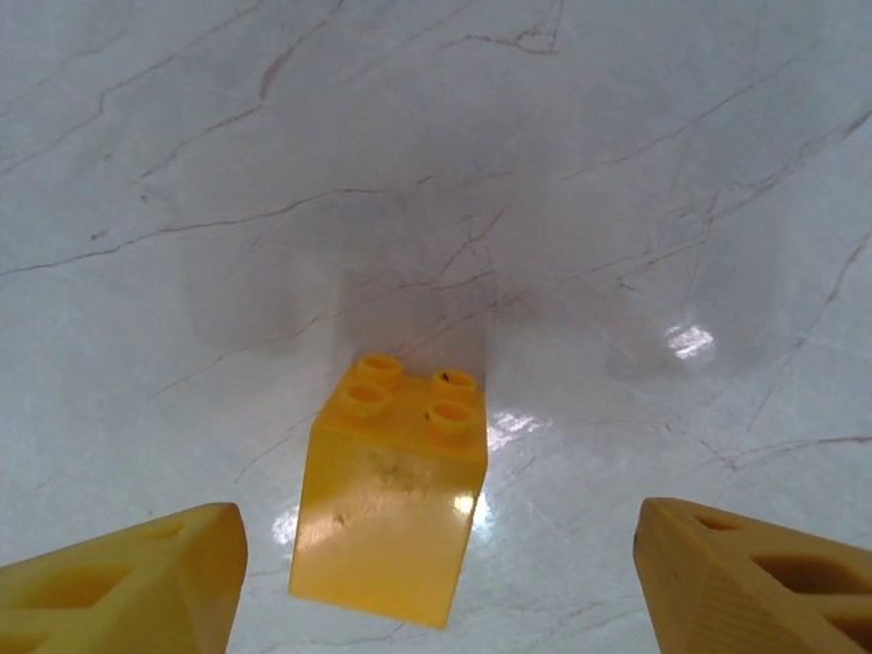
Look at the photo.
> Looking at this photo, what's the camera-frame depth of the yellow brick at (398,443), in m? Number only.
0.093
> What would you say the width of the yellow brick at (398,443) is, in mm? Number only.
31
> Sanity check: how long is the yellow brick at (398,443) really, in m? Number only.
0.047
